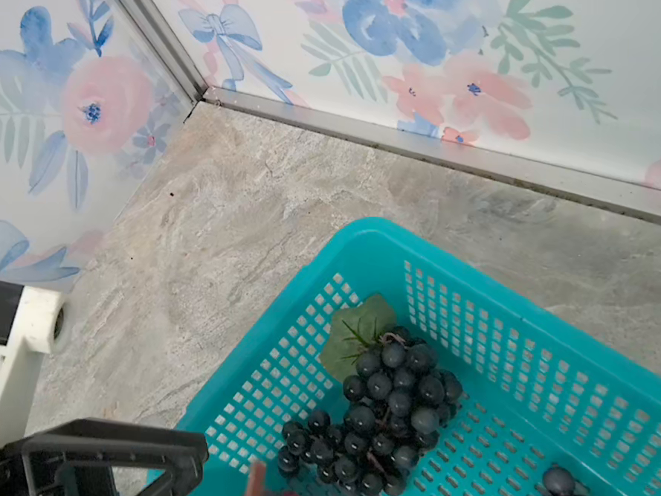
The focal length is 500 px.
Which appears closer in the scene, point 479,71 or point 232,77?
point 479,71

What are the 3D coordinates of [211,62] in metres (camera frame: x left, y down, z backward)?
(0.164, -0.231, -0.665)

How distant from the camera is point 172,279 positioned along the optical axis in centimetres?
56.5

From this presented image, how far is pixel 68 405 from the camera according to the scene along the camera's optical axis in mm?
528

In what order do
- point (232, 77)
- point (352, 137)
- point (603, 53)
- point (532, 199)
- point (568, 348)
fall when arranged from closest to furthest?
1. point (568, 348)
2. point (603, 53)
3. point (532, 199)
4. point (352, 137)
5. point (232, 77)

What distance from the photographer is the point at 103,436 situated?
8.52 inches

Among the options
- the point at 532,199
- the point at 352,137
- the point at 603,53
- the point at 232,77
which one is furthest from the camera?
the point at 232,77

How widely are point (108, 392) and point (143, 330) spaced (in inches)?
2.85

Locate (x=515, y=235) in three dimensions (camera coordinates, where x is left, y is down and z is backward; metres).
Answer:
(-0.153, -0.009, -0.455)

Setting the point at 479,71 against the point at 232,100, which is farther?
the point at 232,100

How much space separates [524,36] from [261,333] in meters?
0.27

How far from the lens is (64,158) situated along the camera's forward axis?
2.157 feet

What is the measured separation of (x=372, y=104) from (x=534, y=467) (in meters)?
0.35

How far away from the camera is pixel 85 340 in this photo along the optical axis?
56.7cm

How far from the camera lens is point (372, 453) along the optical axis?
0.36 meters

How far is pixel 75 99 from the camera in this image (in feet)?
2.12

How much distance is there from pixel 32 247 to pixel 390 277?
0.54 meters

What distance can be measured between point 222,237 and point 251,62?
0.20 m

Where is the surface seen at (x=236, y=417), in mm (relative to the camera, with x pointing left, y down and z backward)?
(74, 119, -367)

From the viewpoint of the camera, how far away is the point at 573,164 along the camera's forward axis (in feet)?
1.45

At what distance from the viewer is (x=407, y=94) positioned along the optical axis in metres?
0.50

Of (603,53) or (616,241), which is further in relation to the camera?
(616,241)

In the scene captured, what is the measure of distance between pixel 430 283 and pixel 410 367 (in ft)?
0.20
